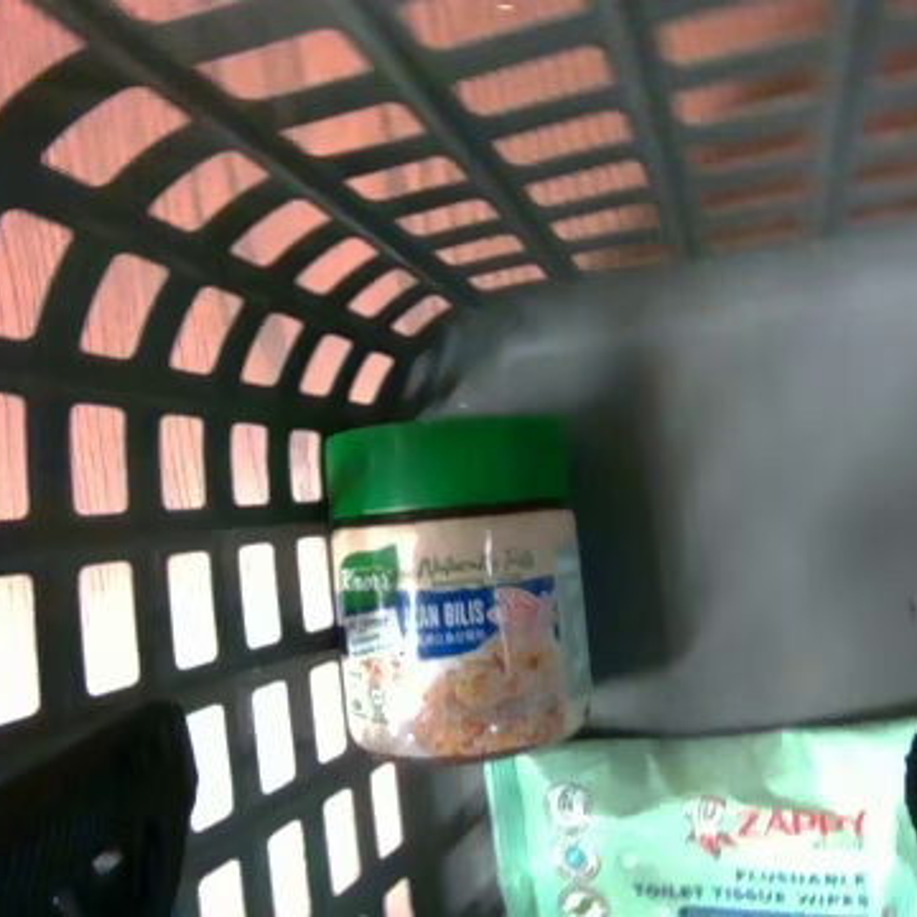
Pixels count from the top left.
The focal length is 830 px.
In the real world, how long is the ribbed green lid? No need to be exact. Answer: 62 mm
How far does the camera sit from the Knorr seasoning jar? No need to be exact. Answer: 199 mm
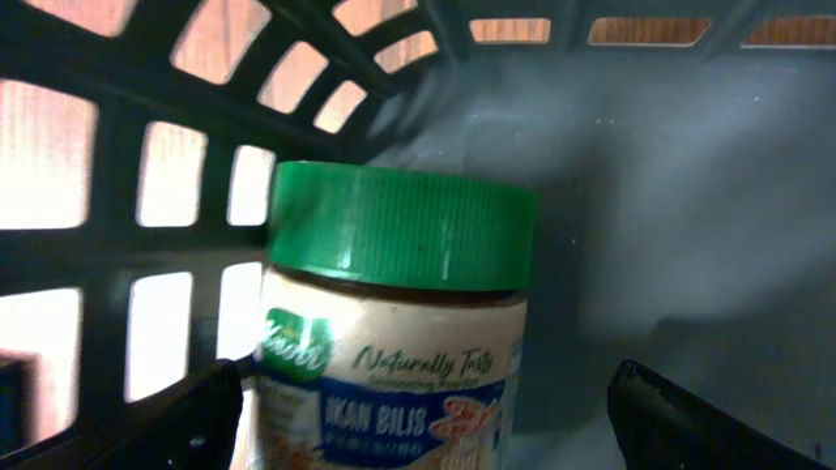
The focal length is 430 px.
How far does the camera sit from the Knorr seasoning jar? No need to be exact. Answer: 81 mm
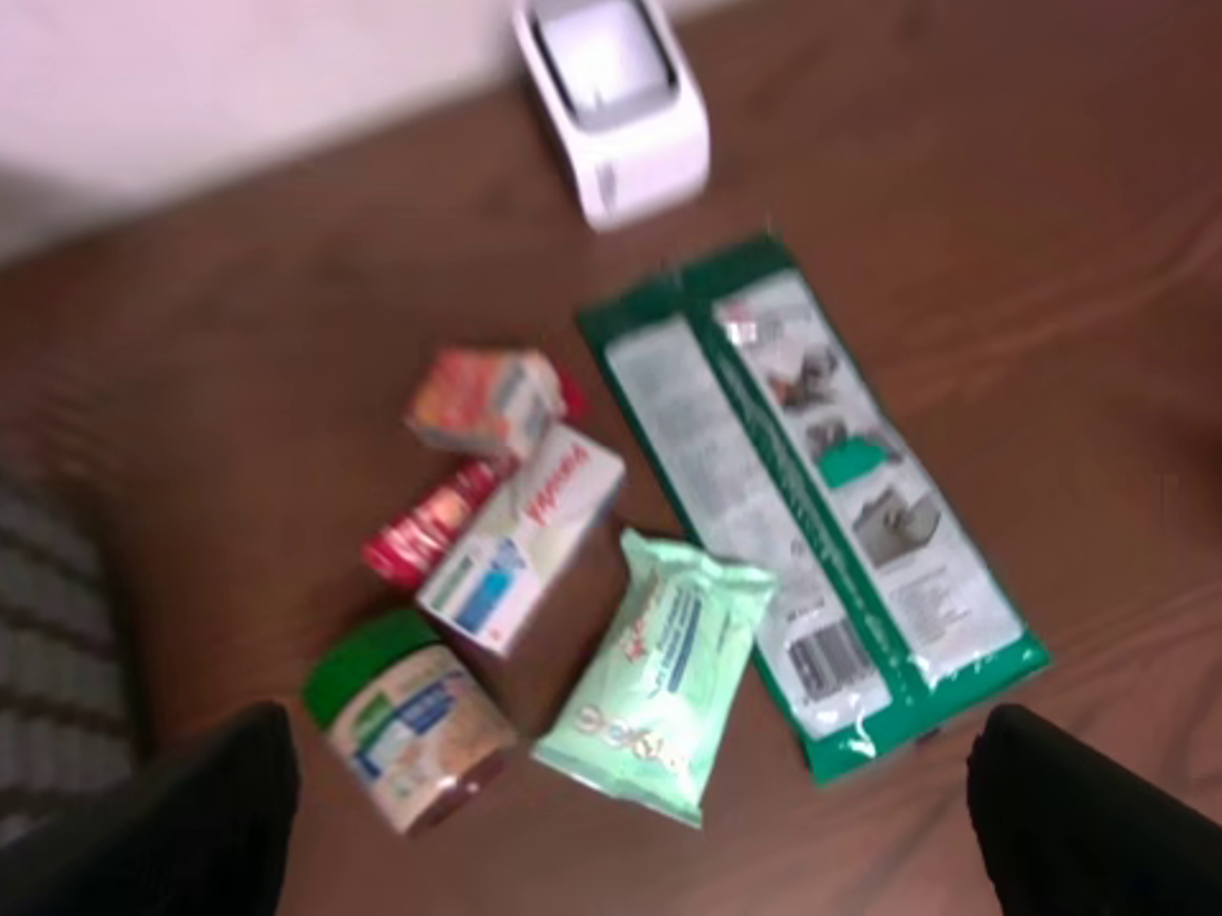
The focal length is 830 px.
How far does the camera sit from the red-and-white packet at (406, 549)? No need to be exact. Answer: 448 mm
